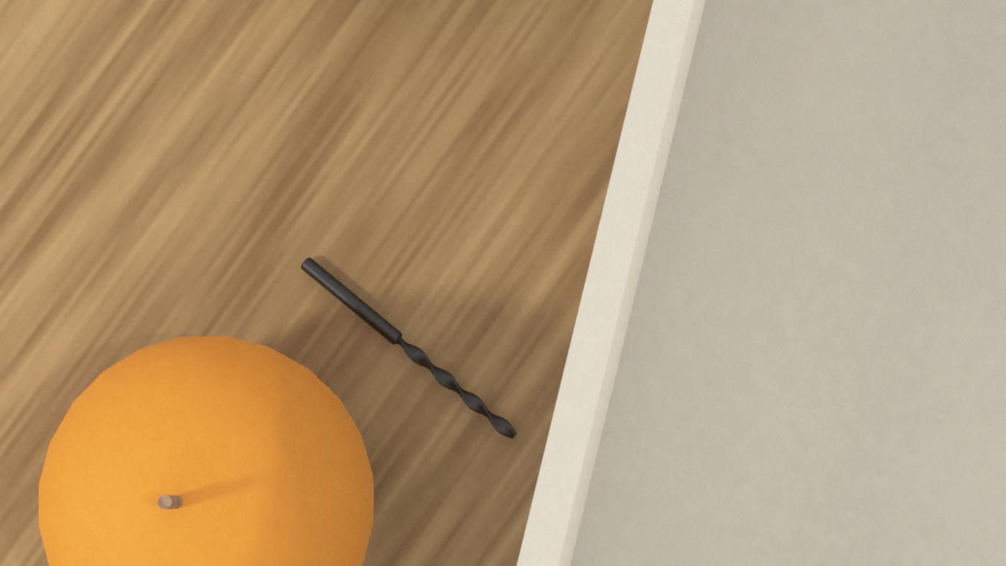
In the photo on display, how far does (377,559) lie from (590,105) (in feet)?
0.351

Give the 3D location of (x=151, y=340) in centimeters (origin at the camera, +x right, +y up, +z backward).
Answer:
(-7.5, -1.2, -44.6)

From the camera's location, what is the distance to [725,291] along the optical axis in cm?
43.8

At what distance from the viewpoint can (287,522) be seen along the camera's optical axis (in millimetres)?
385

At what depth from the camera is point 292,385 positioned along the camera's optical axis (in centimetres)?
39.8

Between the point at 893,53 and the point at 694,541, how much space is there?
4.39 inches

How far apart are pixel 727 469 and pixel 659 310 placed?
0.119 ft

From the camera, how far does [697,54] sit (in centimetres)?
44.3

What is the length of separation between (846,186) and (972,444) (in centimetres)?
6.0

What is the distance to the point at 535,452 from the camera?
0.439 m

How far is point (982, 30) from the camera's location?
44.1 centimetres

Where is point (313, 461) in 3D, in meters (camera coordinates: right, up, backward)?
(-0.036, -0.034, -0.390)

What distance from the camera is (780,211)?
0.439 meters

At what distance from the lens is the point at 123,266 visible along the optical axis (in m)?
0.448

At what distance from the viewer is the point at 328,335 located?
1.456ft

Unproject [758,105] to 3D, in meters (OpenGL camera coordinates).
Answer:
(0.054, 0.038, -0.441)

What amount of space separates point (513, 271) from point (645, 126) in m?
0.172

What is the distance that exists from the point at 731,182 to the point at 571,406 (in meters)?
0.178
